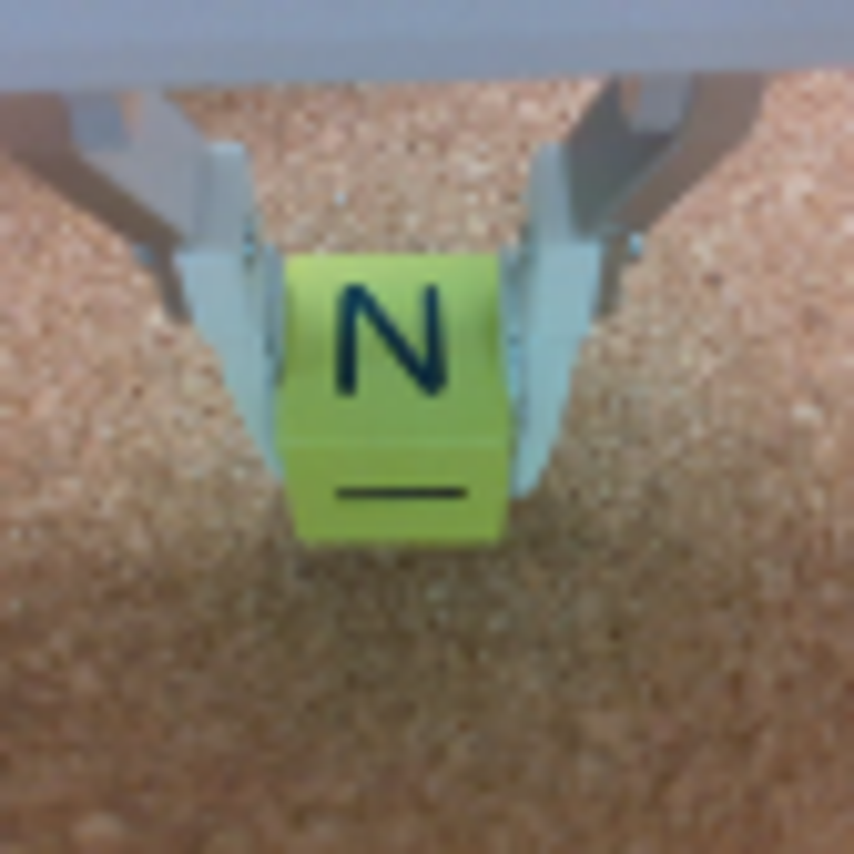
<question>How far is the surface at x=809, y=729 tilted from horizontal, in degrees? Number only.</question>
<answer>0</answer>
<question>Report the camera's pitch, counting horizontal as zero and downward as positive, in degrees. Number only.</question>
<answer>59</answer>
